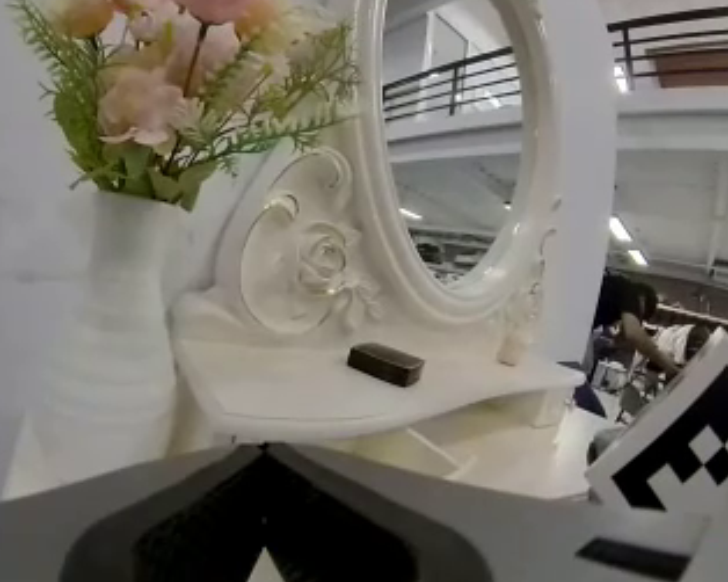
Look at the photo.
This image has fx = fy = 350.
Input: Between the surface at <172, 402> and the surface at <107, 209>, which is nearer the lens?
Output: surface at <107, 209>
Input: Is the surface at <10, 79> more remote from the camera than the surface at <513, 344>? (Y/N)
Output: N
Input: What distance separates the surface at <374, 128> from the camera, in m? Just the number.
Output: 0.345
Input: Depth of the surface at <1, 267> from the viewer, in m? Just the number.
Output: 0.181
Input: How far from the camera would you say the surface at <124, 212> is, in m? Just the number.
Output: 0.164
